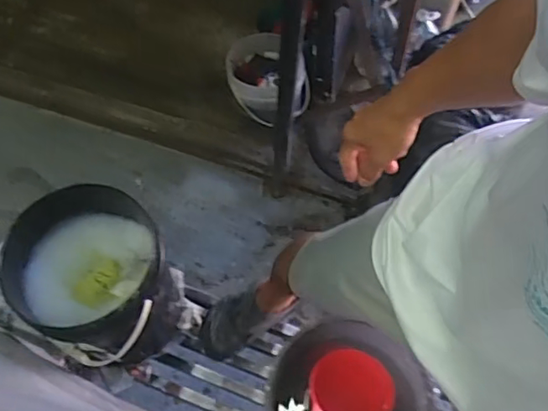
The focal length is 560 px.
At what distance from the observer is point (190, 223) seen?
2.36 metres

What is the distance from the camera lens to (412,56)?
2.43m

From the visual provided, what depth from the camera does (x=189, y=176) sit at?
2445mm

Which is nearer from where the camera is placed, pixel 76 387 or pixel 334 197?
pixel 76 387

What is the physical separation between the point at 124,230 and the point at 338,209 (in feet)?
4.13

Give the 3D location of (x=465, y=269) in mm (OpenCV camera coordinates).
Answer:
(165, 55, 480)

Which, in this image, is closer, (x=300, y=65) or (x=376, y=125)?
(x=376, y=125)

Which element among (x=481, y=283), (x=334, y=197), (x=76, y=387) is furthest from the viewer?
(x=334, y=197)

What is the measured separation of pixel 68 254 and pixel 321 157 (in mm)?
1412

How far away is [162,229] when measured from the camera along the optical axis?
7.579 ft

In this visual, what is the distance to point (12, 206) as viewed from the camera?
7.725 ft

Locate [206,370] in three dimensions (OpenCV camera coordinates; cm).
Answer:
(-16.0, 39.2, 132.4)

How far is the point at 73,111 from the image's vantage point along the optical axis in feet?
8.40

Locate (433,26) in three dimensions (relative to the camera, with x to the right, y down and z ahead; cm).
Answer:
(71.3, -80.1, 248.4)

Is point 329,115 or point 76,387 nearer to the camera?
point 76,387

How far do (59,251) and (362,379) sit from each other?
0.67 metres

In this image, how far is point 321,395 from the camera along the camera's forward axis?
1.03 metres

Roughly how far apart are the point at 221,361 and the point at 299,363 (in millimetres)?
316

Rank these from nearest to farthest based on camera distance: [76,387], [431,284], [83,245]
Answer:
[431,284] < [76,387] < [83,245]

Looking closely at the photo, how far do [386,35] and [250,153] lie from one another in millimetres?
871

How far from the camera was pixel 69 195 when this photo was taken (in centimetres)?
116.6

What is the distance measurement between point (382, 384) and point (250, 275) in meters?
1.21

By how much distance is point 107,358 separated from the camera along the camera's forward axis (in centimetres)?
119.5
